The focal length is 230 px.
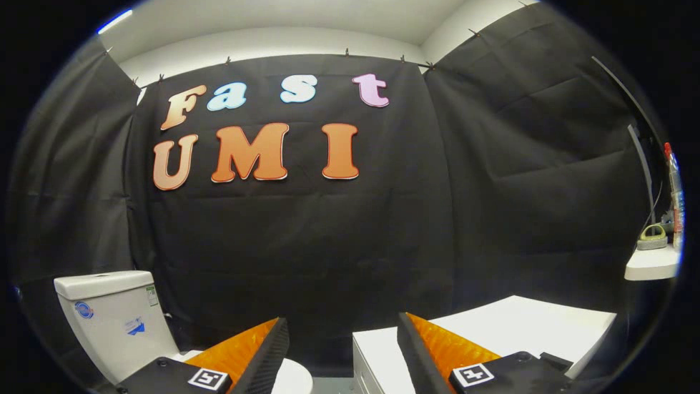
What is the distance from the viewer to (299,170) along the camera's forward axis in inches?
47.90

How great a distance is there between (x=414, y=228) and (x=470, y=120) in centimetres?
80.7

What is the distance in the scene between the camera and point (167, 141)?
1170 millimetres

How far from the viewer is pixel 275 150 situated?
121.9 cm

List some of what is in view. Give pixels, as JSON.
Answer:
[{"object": "adjacent white cabinet", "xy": [523, 331]}, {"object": "toilet lid", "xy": [291, 391]}, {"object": "cistern", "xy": [111, 319]}]

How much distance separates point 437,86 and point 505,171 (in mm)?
859

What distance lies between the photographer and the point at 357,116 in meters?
1.293

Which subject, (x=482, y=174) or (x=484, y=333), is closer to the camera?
(x=484, y=333)

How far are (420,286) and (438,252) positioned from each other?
247 mm

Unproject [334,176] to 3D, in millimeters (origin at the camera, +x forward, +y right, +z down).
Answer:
(1228, -79, -128)

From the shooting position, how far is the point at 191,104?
1.208m

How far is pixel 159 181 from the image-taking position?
1.137 m

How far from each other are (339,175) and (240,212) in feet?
1.924

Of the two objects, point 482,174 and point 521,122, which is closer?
point 521,122

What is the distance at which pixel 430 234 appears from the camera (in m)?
1.213

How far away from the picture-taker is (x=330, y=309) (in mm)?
1122

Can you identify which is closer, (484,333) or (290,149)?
(484,333)

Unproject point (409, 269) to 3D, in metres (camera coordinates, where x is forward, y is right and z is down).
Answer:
(1.179, 0.330, 0.453)
